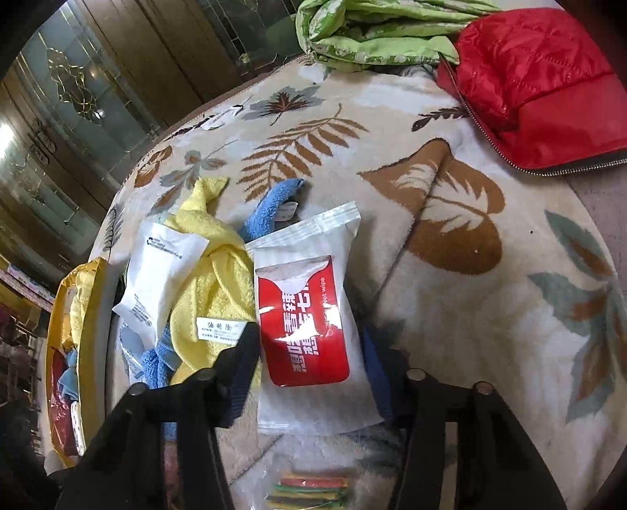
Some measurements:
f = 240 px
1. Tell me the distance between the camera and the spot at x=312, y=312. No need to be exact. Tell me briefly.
The spot at x=312, y=312 lies at roughly 0.10m from the camera.
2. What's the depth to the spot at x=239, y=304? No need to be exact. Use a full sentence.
Along the camera's viewing axis, the spot at x=239, y=304 is 0.12m out.
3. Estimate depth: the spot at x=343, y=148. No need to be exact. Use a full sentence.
The distance between the camera and the spot at x=343, y=148 comes out to 0.22m.
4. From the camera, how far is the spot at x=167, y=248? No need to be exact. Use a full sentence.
The distance between the lens and the spot at x=167, y=248 is 0.13m.
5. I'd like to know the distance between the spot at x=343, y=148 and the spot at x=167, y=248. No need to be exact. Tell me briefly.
Straight-line distance, the spot at x=343, y=148 to the spot at x=167, y=248: 0.19m.
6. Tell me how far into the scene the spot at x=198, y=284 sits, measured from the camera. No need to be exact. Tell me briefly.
The spot at x=198, y=284 is at a depth of 0.13m.
